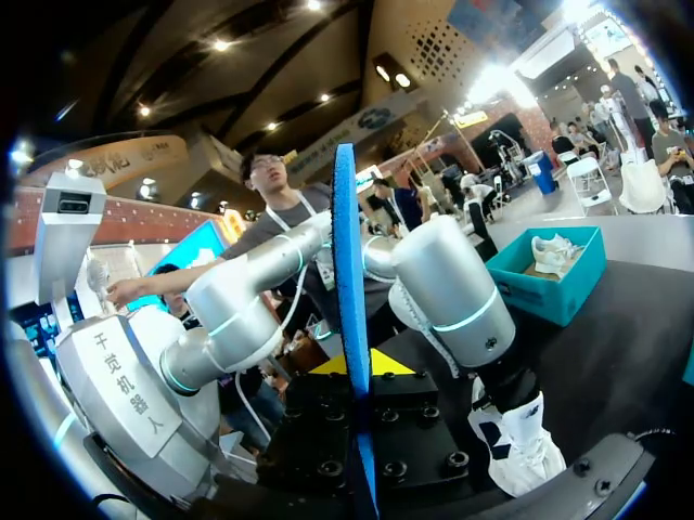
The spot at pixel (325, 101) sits 5281 millimeters from the camera.
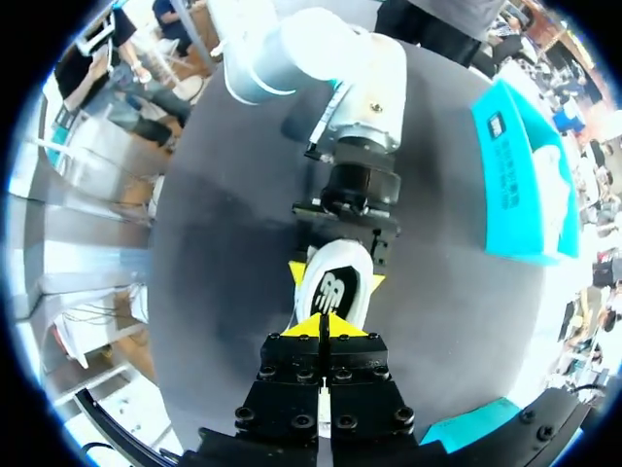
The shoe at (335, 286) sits 250 millimeters from the camera.
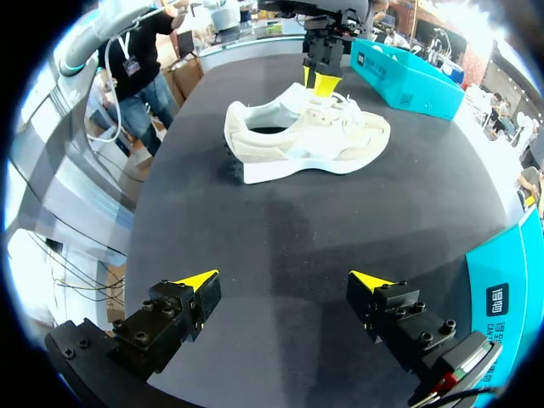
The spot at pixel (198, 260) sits 238 millimeters from the camera.
